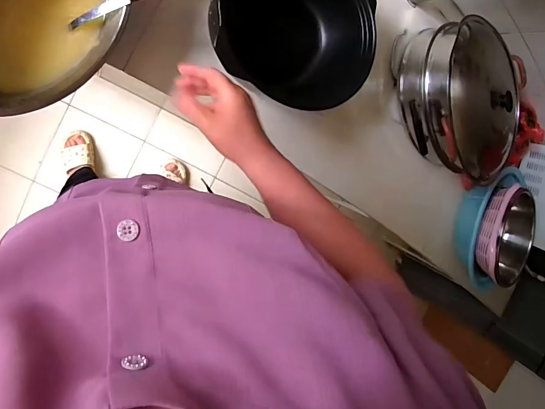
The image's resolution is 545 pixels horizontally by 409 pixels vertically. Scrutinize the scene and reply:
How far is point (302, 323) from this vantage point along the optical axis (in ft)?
0.711

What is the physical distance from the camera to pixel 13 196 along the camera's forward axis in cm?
105.4

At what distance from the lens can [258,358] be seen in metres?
0.204

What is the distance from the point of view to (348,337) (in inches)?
8.31

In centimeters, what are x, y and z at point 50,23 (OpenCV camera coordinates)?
(-29.2, -26.0, 41.4)

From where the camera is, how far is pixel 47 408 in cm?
14.6

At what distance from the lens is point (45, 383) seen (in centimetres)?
15.5

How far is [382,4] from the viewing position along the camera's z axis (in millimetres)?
734

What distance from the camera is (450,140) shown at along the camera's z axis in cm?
60.0

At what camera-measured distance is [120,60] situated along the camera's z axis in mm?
494
